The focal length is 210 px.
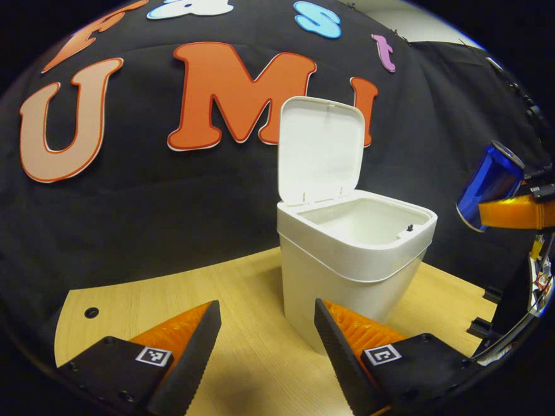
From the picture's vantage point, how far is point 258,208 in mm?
537

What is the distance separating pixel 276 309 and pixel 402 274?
1.043 ft

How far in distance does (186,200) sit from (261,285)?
313 millimetres

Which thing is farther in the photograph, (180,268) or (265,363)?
(180,268)

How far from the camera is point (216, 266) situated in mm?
555

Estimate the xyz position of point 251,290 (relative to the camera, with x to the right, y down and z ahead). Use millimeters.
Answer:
(-65, 243, 478)

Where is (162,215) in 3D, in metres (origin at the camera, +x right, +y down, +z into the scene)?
(-0.261, 0.016, 0.405)

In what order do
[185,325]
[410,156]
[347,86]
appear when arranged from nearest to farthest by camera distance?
[185,325]
[347,86]
[410,156]

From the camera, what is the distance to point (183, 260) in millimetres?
490

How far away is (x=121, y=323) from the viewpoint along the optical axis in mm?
285

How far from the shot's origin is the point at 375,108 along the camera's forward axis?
597 mm

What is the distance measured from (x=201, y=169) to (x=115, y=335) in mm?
487

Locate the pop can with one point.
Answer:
(489, 183)

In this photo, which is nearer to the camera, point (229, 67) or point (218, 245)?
point (229, 67)

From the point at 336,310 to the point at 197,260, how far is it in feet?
1.58

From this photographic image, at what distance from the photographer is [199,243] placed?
49.5cm

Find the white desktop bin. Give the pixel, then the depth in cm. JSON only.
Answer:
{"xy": [350, 264], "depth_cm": 18.7}

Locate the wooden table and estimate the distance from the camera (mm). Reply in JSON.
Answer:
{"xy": [173, 302], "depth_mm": 397}

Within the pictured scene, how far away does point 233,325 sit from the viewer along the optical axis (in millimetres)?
367

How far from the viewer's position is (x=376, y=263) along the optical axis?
0.18 metres
